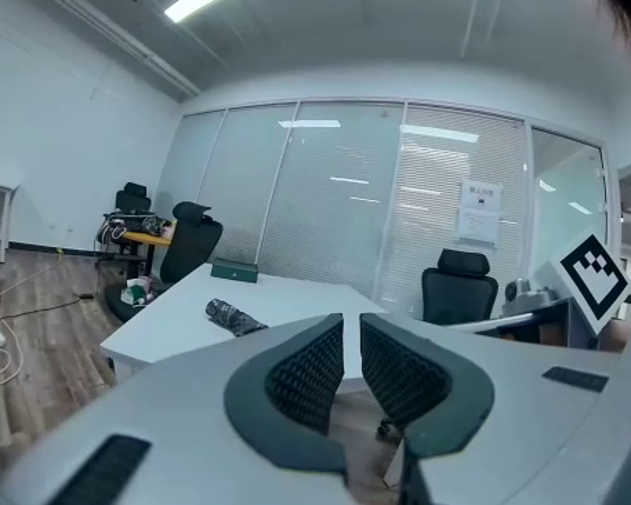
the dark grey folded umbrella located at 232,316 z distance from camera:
0.60 m
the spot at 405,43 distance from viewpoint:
1.34 m
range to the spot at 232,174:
2.08 m
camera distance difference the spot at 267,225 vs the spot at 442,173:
0.58 m
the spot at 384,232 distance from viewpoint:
1.50 m
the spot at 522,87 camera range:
0.94 m
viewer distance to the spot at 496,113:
1.08 m
